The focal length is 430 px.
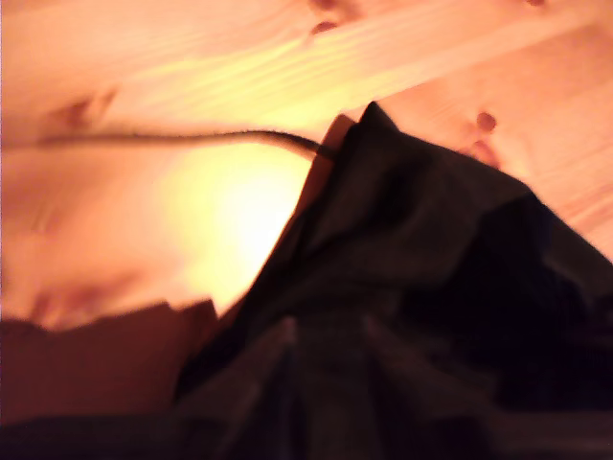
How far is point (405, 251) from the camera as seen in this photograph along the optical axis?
0.249 meters

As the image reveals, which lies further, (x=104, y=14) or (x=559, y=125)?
(x=559, y=125)

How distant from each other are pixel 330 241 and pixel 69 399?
0.143m

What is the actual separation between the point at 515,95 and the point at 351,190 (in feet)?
0.448

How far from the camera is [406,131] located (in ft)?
0.847

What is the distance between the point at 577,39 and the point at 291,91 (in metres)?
0.219

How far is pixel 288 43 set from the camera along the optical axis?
0.781ft

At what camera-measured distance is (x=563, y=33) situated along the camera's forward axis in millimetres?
304

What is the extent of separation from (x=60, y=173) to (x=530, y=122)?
27.8 cm

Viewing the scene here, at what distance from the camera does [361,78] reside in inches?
9.87

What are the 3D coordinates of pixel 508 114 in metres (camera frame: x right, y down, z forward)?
(0.124, -0.081, 0.284)

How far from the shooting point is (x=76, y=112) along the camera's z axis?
20.2 cm

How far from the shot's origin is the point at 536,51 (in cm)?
29.5

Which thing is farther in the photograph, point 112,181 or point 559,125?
point 559,125

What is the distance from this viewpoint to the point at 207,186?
218 mm

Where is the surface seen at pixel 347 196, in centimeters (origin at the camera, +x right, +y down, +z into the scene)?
(1.7, -2.4, 24.2)

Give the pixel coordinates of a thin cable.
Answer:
[173, 139]
